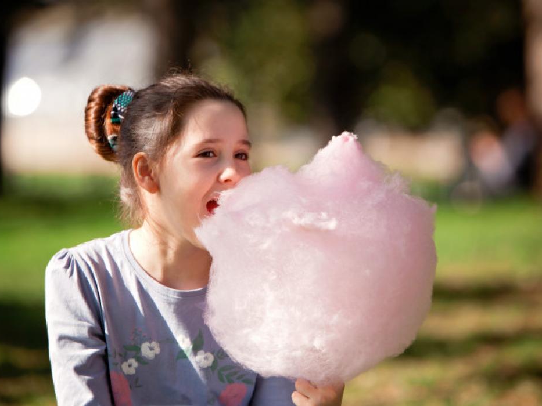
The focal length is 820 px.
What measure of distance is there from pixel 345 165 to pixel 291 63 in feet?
84.5

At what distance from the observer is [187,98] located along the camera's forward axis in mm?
2003

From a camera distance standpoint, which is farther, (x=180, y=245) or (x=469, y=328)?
(x=469, y=328)

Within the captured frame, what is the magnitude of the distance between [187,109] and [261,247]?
1.51 ft

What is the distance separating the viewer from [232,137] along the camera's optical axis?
1965 millimetres

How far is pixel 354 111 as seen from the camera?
1784 cm

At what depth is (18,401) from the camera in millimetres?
3605

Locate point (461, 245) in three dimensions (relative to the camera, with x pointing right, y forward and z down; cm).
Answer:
(182, 778, 40)

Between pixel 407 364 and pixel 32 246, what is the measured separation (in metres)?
4.62

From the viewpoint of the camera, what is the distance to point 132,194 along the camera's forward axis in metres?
2.15

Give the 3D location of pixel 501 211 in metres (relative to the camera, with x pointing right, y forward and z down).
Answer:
(2.84, 10.06, 0.11)

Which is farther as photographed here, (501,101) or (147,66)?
(501,101)

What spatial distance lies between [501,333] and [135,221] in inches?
130

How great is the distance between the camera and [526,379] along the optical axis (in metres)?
4.04

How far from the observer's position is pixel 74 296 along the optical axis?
1.94 m

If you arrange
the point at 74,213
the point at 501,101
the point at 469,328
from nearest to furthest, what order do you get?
the point at 469,328
the point at 74,213
the point at 501,101

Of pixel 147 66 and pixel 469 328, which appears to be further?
pixel 147 66

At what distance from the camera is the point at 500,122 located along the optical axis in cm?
2000

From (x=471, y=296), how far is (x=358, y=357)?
4303 mm

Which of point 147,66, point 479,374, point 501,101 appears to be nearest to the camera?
point 479,374

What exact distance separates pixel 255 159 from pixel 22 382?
1031cm

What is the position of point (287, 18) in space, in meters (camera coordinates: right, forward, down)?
(0.51, 24.90, -5.62)

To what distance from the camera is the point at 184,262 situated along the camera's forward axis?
2.06 m
